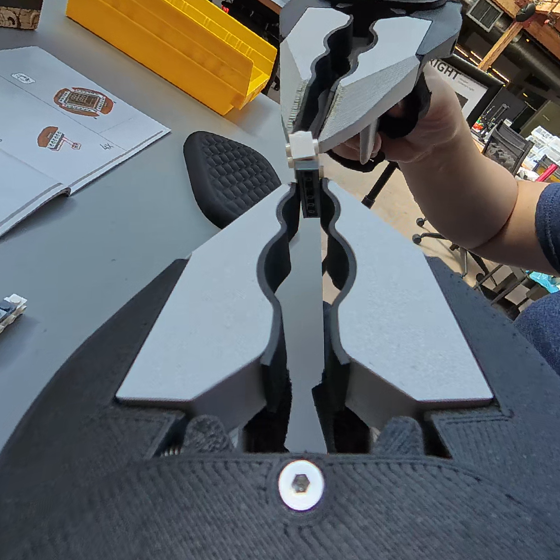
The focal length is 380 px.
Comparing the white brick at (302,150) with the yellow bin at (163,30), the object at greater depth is the yellow bin.
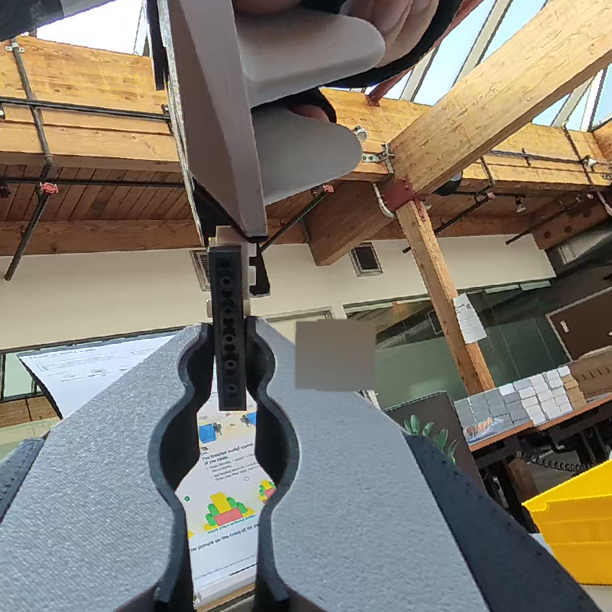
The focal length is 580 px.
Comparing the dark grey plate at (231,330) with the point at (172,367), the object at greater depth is the dark grey plate at (231,330).
